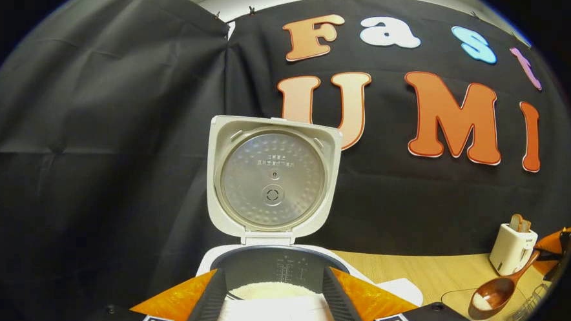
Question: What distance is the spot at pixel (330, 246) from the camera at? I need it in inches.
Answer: Approx. 26.9 in

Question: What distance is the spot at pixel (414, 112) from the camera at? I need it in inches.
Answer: Approx. 21.6 in

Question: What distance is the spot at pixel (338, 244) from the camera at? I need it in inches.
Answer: Approx. 26.4 in

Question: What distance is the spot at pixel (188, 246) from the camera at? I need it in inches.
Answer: Approx. 25.3 in

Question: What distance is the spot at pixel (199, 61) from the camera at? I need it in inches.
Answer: Approx. 32.1 in

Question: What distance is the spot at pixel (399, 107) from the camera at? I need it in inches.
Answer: Approx. 22.5 in

